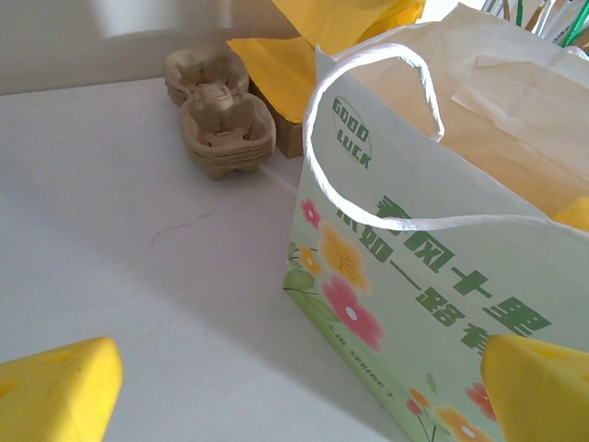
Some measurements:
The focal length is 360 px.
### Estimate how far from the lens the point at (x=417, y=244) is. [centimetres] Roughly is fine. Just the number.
17

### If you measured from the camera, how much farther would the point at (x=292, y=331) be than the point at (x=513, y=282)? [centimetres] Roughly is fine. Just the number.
21

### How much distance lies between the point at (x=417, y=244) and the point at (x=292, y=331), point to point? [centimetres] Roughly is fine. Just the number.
21

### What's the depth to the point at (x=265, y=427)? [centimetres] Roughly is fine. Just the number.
30

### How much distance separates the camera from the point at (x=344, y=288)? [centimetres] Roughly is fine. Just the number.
26

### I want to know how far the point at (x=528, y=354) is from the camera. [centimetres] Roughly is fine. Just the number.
8

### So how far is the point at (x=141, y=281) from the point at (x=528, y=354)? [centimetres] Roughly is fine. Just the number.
35

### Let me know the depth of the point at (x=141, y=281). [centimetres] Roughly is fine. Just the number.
36

